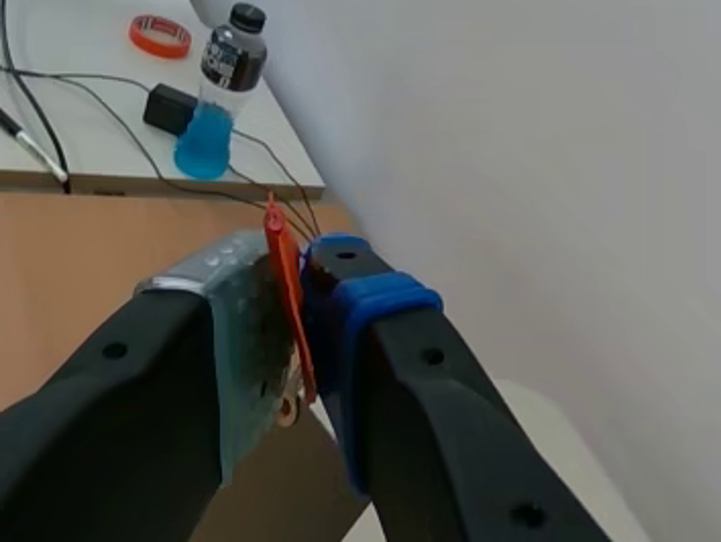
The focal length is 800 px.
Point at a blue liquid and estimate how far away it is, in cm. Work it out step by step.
Pixel: (202, 155)
Endpoints: (200, 178), (207, 105)
Size in the image = sqrt((207 - 200)**2 + (178 - 105)**2) = 73 px
Actual size ~ 9.2 cm
Distance from the camera = focal length * actual size / size in the image = 800 * 9.2 / 73 = 100.8 cm
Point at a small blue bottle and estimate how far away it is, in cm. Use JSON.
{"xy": [233, 60], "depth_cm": 90.2}
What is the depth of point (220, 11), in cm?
141.3
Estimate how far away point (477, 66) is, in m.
0.869
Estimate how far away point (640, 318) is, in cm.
69.9
